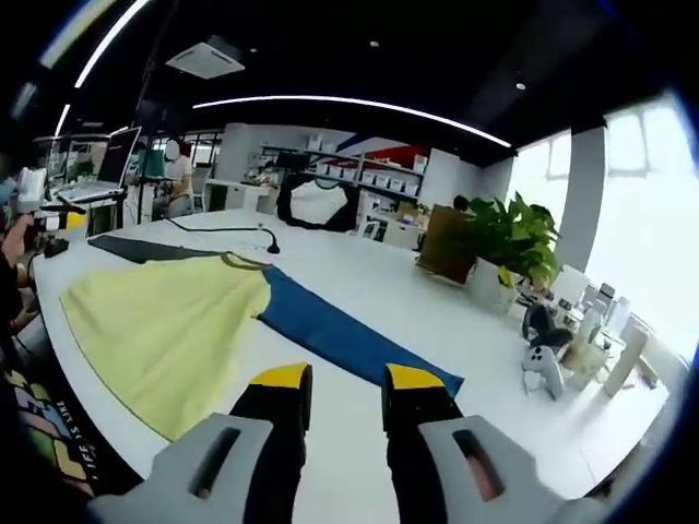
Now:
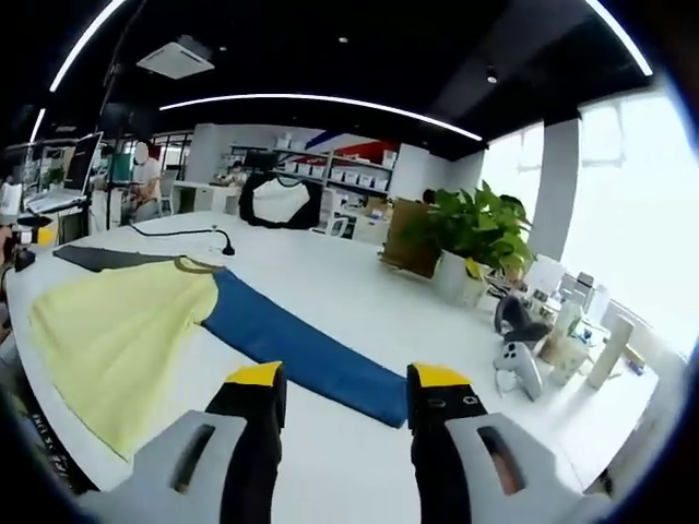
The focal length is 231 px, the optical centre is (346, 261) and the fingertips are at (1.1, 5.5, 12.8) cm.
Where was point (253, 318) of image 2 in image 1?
[308, 314]
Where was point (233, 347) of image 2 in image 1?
[292, 340]
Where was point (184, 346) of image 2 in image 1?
[242, 338]
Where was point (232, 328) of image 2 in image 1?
[288, 322]
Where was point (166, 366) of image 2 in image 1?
[227, 357]
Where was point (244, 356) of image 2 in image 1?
[304, 349]
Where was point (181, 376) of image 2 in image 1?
[243, 366]
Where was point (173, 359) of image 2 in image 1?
[232, 350]
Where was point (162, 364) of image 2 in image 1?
[222, 354]
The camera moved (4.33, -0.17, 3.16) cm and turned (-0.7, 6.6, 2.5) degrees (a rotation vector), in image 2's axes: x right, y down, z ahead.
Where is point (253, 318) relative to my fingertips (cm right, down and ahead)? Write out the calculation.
Same point in image 1: (308, 314)
Lens distortion: too large to triangulate
Depth by eye ≈ 33.5 cm
Right of the camera ≈ -14.6 cm
Down from the camera ≈ 9.0 cm
From the fingertips = (right, down, depth) - fingertips = (-14.6, 9.0, 33.5) - (1.1, 5.5, 12.8) = (-15.7, 3.5, 20.7) cm
Would closing now pinch that exact spot? no
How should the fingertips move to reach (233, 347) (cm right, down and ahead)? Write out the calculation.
Same point in image 1: (292, 340)
Lens distortion: too large to triangulate
Depth by eye ≈ 26.3 cm
Right of the camera ≈ -15.0 cm
Down from the camera ≈ 11.5 cm
From the fingertips = (right, down, depth) - fingertips = (-15.0, 11.5, 26.3) - (1.1, 5.5, 12.8) = (-16.1, 6.0, 13.5) cm
Would closing now pinch that exact spot? no
